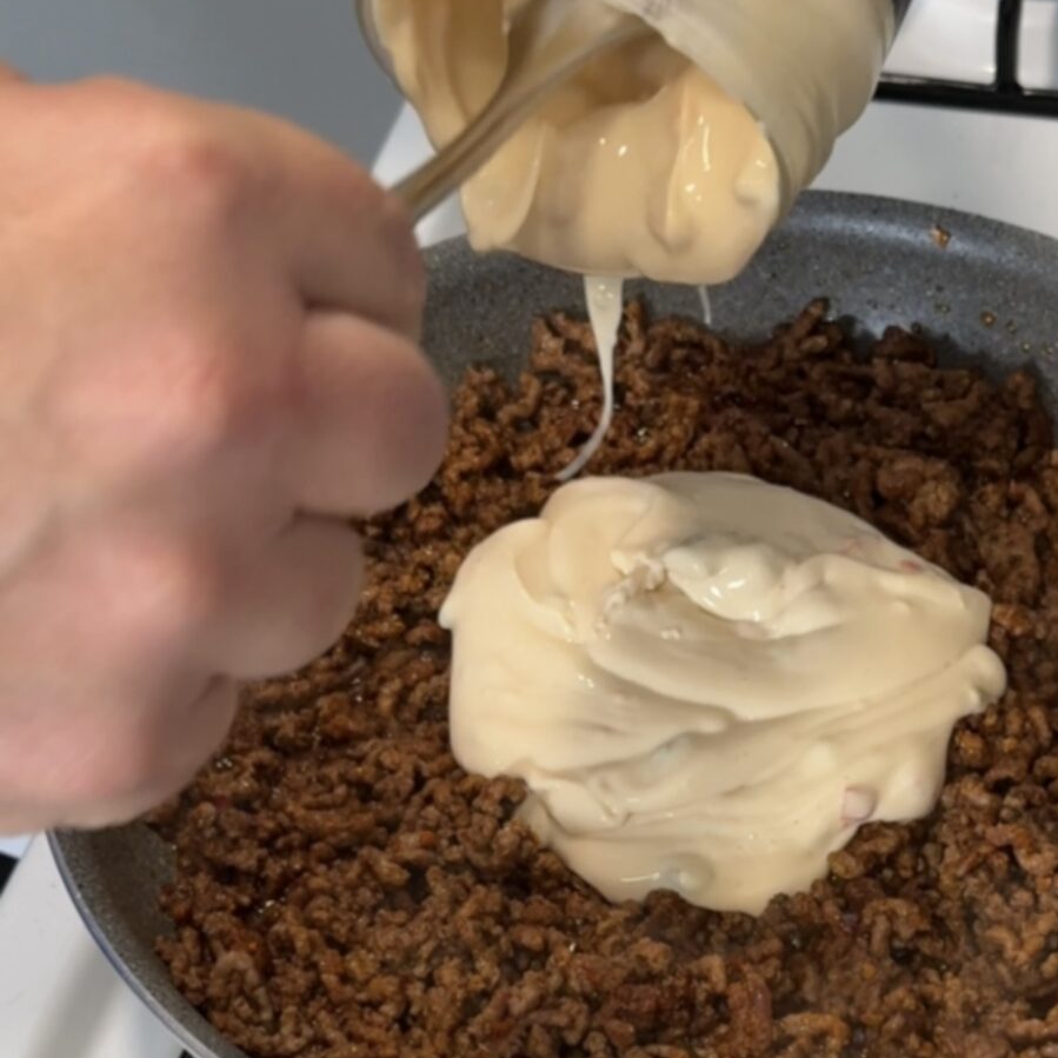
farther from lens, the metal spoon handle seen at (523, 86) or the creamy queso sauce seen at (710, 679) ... The creamy queso sauce
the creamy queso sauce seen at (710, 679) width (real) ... 12 cm
